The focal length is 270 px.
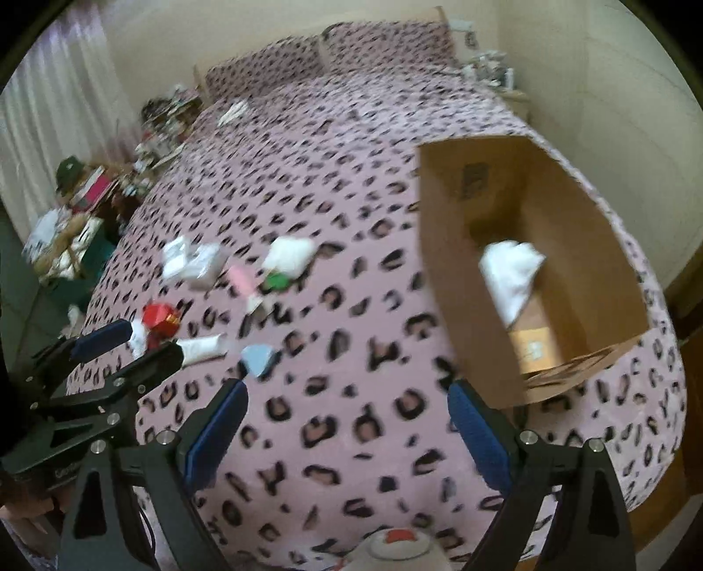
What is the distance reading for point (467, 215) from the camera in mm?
301

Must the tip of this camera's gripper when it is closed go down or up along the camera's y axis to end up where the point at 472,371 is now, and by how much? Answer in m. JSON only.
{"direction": "down", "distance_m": 0.028}

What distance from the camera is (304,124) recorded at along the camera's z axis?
71.0 centimetres

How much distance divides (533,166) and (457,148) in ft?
0.325

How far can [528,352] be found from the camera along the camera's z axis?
0.745 feet

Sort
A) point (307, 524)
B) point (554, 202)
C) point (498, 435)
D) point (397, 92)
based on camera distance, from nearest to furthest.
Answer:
point (498, 435) < point (554, 202) < point (307, 524) < point (397, 92)

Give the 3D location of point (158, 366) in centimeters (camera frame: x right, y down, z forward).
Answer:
(-10.1, 3.5, 11.6)

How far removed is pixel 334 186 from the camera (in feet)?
1.569

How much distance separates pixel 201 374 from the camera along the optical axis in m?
0.348

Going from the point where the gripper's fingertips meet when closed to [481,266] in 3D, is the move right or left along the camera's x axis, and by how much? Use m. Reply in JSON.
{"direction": "right", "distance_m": 0.085}

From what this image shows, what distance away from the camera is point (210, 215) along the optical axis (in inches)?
21.23

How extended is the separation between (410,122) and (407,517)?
824mm

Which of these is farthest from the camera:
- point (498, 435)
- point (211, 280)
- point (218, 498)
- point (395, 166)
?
point (395, 166)

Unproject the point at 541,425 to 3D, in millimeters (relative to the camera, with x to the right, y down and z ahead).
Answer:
(221, 140, 222)

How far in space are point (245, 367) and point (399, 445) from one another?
0.219 meters

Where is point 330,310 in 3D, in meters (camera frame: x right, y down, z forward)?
(-0.020, 0.011, 0.345)

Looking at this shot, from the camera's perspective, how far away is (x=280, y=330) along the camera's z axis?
0.348 meters

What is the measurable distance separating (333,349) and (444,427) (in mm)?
159

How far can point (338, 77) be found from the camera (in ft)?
3.369

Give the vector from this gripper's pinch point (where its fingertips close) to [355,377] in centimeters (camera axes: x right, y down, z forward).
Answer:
(0.9, 5.0, 17.0)

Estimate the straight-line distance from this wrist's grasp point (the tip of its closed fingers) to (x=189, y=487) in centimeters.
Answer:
9.0

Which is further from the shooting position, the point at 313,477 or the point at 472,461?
the point at 313,477

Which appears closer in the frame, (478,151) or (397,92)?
(478,151)

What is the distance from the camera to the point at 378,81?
907mm

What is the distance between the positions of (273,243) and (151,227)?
1.660 feet

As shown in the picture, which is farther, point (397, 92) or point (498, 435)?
point (397, 92)

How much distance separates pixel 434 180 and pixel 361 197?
266mm
